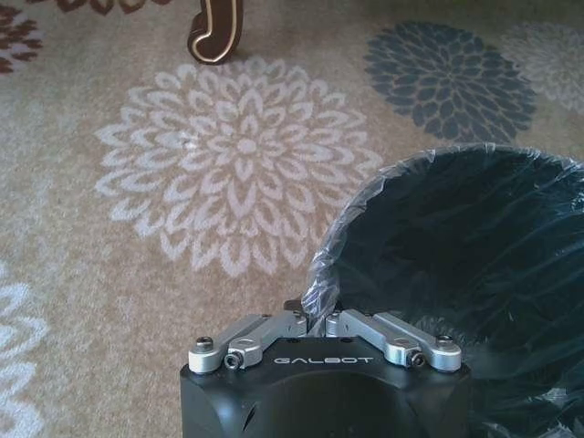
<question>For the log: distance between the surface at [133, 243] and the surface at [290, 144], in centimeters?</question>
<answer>29.0 cm.</answer>
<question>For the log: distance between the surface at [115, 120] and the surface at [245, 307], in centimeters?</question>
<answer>36.8 cm.</answer>
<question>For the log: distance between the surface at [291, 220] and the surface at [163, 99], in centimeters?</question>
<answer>30.9 cm.</answer>
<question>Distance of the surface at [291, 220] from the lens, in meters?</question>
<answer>0.535 m.</answer>
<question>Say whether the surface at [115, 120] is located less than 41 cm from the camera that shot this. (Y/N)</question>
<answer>N.</answer>
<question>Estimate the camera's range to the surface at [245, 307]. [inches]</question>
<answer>18.3 in.</answer>
